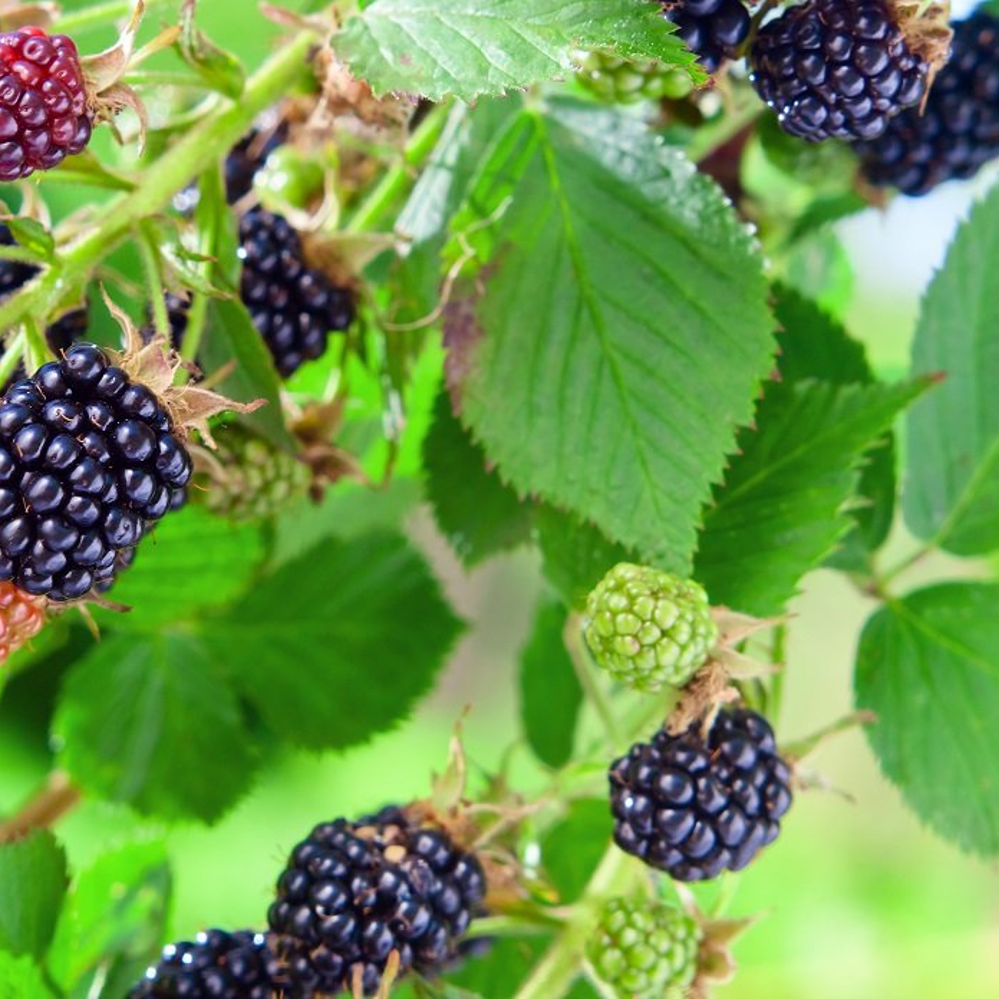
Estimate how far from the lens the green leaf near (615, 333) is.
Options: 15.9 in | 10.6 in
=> 10.6 in
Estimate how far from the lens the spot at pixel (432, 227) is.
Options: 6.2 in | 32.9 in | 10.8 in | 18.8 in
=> 10.8 in
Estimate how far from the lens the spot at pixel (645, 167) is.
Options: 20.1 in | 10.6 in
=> 10.6 in
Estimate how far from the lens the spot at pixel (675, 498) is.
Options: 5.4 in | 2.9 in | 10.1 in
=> 10.1 in
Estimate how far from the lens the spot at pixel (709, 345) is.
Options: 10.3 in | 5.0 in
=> 10.3 in
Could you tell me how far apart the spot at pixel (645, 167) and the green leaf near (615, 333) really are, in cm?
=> 1.9 cm
